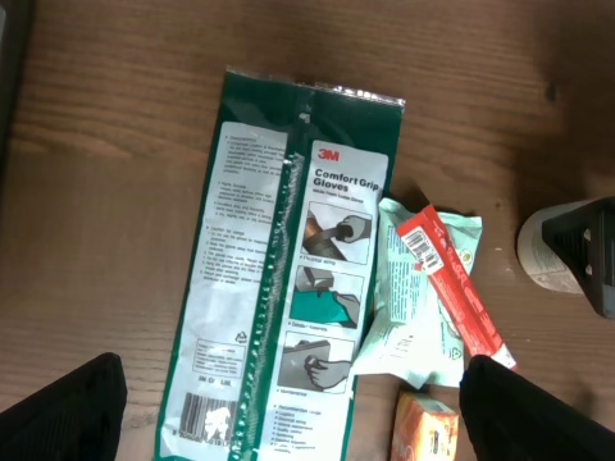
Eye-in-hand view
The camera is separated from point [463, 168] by 33.9 centimeters.
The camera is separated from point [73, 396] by 7.8 centimeters.
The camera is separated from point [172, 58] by 31.4 centimeters.
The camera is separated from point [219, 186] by 30.0 centimeters.
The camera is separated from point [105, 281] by 29.5 centimeters.
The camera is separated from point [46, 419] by 7.0 centimeters.
